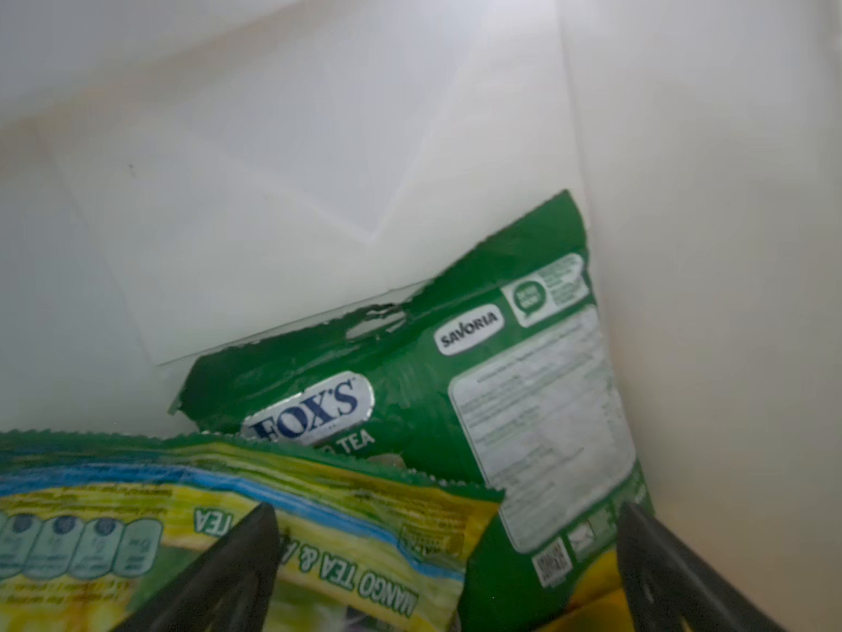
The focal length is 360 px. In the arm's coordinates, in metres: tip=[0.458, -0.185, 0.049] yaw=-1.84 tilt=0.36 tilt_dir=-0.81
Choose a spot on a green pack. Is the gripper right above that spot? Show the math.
Green pack: pixel (472, 391)
Going straight down, the gripper lands at: (434, 477)
Error right in the picture ≈ 0.014 m
Error up in the picture ≈ 0.021 m
Picture right, in the arm's axes = (cos(yaw), sin(yaw)) = (cos(-1.84), sin(-1.84)) = (-0.266, -0.964)
Picture up, in the arm's axes = (-sin(yaw), cos(yaw)) = (0.964, -0.266)
Move = error right × picture right + error up × picture up = 0.014 × (-0.266, -0.964) + 0.021 × (0.964, -0.266) = (0.017, -0.019) m
New position = tip + move = (0.458, -0.185) + (0.017, -0.019) = (0.475, -0.204) m
Length of the move = √(0.017² + (-0.019)²) = 0.025 m
Lined up (within 0.02 m)? 0.025 ≥ 0.02, so no
